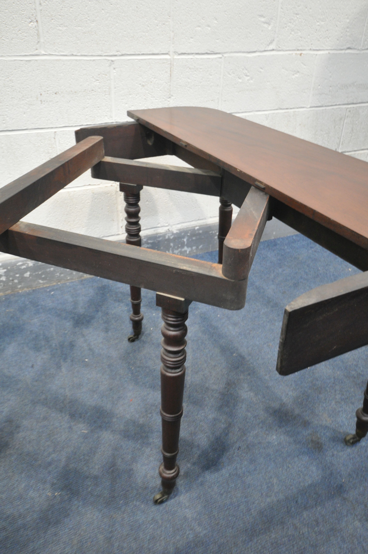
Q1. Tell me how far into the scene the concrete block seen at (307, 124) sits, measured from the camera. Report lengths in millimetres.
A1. 2478

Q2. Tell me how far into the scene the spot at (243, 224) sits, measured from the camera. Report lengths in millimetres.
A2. 1080

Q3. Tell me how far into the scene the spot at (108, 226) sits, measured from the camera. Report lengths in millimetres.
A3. 2224

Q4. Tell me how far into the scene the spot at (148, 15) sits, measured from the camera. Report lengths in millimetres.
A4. 1935

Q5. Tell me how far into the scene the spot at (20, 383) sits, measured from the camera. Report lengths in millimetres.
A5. 1677

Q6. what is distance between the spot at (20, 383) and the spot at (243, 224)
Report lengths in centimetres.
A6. 94.9

